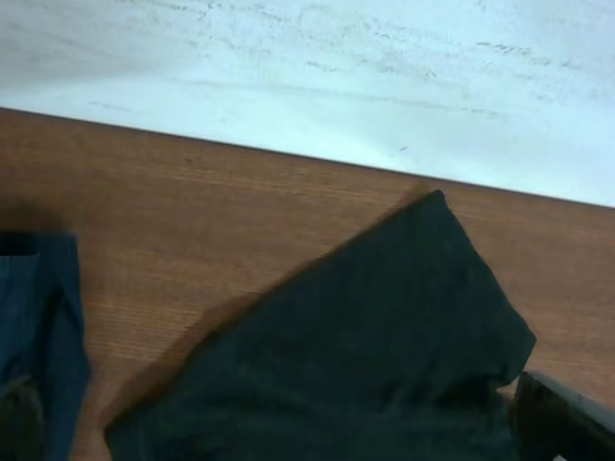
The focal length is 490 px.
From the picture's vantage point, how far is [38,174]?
0.982 feet

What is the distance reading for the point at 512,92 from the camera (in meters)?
0.257

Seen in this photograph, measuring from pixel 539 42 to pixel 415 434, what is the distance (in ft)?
0.773

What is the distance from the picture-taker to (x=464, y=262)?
35.1cm

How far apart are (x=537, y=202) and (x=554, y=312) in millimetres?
82

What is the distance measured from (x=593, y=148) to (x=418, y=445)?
0.215 meters

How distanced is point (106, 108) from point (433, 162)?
8.59 inches

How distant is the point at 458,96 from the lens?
26.3 centimetres

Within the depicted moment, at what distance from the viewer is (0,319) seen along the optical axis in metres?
0.235

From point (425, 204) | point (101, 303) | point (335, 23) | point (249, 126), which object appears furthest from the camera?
point (425, 204)

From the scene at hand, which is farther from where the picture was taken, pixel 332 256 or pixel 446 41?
pixel 332 256

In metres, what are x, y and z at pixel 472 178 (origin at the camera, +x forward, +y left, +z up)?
(0.362, -0.120, 0.038)

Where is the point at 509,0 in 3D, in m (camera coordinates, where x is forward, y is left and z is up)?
(0.197, -0.081, 0.092)

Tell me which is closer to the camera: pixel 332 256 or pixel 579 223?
pixel 332 256

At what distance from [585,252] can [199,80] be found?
308mm

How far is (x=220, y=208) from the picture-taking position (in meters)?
0.321

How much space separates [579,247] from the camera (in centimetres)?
37.6

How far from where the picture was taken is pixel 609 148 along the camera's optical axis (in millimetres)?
306

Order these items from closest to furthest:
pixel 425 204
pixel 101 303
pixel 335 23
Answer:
1. pixel 335 23
2. pixel 101 303
3. pixel 425 204

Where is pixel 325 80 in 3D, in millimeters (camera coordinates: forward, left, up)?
(257, -9, 79)

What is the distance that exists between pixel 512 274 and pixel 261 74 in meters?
0.230

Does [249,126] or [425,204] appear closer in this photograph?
[249,126]

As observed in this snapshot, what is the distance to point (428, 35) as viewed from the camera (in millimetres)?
220
